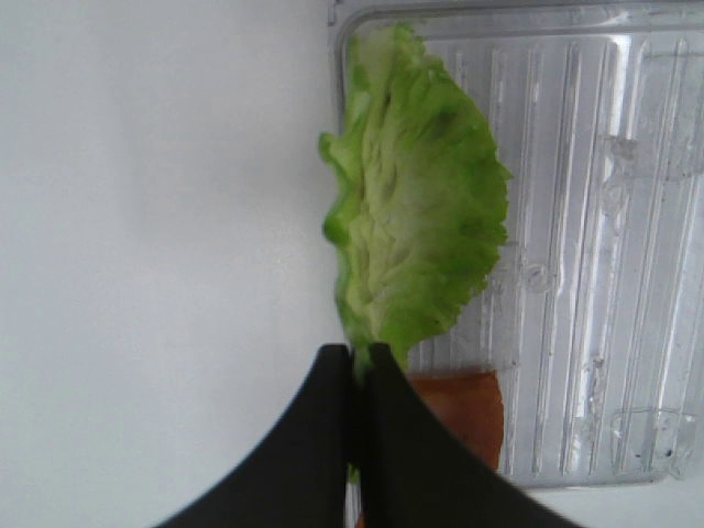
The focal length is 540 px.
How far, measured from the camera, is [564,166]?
17.7 centimetres

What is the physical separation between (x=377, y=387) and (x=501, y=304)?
0.109 meters

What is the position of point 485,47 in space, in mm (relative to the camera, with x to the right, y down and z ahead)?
(41, -58, 164)

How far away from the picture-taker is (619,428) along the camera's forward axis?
0.695 ft

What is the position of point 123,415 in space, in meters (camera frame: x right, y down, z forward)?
(-0.084, 0.065, 0.202)

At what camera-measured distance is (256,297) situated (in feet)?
0.620

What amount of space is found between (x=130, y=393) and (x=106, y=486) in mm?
44

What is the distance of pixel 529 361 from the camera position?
20.1 centimetres

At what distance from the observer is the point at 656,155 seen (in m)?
0.177

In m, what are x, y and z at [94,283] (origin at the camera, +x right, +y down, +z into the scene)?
(-0.087, 0.015, 0.185)

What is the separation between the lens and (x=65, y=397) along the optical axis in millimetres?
199

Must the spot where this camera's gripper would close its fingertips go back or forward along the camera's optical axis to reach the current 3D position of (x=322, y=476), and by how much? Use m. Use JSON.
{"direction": "back", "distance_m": 0.051}

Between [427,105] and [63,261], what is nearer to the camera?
[427,105]

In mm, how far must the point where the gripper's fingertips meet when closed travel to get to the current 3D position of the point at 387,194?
64

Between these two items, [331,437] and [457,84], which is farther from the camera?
[457,84]

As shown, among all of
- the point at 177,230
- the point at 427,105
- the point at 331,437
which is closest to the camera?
the point at 331,437

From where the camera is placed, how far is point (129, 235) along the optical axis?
0.591ft

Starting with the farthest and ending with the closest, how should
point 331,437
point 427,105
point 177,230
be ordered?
point 177,230
point 427,105
point 331,437

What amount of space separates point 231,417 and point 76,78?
12.7 centimetres

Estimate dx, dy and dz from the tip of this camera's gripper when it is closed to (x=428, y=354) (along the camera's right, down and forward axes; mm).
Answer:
(29, 10, 78)

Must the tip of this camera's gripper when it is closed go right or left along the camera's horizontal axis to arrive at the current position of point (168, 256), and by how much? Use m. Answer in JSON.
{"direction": "left", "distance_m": 0.061}

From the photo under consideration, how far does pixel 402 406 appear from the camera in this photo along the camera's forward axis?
3.53 inches

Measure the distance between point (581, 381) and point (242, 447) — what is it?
13.0cm

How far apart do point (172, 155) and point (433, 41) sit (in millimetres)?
88

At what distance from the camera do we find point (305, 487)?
0.067 m

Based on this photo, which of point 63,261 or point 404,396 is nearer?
point 404,396

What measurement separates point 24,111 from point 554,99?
0.533 ft
